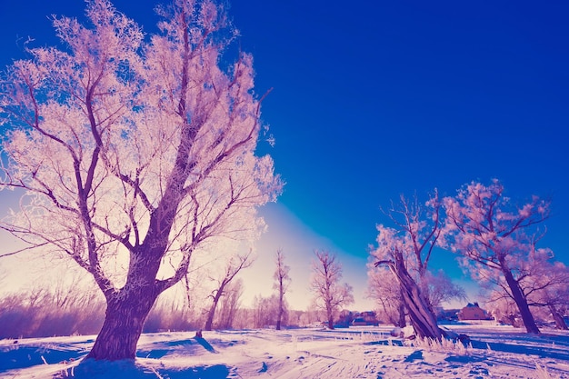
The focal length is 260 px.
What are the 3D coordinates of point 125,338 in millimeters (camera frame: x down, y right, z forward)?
(2899, -3085, 5141)

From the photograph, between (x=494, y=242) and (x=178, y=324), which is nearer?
(x=494, y=242)

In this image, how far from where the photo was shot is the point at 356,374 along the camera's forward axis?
3.92m

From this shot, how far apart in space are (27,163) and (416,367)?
7.94 m

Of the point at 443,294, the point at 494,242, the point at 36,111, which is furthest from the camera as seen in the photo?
the point at 443,294

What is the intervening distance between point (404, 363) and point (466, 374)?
3.36 ft

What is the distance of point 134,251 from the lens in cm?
577

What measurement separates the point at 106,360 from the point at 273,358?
3091 millimetres

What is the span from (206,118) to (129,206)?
3.12 m

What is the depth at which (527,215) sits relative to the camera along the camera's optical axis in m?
15.4

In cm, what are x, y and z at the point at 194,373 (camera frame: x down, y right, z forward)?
(304, -148, 437)

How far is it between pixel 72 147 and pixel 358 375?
6.76 meters

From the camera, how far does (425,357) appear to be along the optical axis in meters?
4.84

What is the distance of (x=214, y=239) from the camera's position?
7.12m

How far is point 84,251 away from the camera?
17.7 feet

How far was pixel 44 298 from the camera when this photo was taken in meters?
14.1

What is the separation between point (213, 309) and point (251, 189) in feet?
60.3

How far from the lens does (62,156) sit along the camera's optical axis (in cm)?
569

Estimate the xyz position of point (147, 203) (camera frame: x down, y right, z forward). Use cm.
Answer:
(31, -312, 602)

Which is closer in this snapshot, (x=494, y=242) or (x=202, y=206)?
(x=202, y=206)

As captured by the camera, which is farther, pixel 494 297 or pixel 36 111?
pixel 494 297

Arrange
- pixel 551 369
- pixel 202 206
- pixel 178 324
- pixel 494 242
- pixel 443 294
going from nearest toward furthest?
pixel 551 369, pixel 202 206, pixel 494 242, pixel 178 324, pixel 443 294

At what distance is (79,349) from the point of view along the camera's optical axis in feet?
23.6
